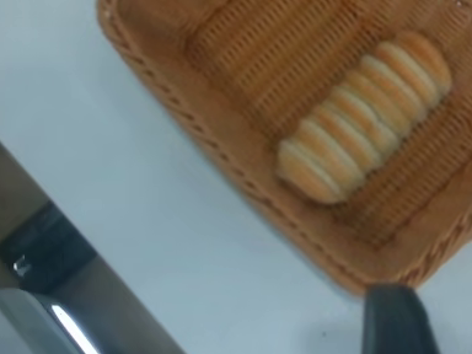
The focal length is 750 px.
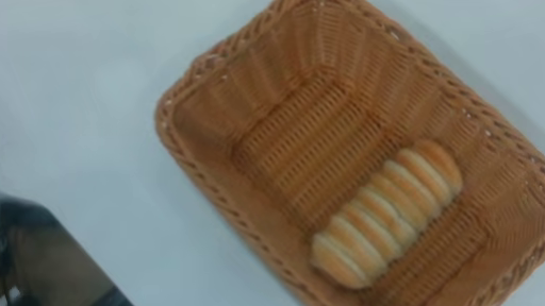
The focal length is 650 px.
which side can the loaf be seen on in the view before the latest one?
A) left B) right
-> B)
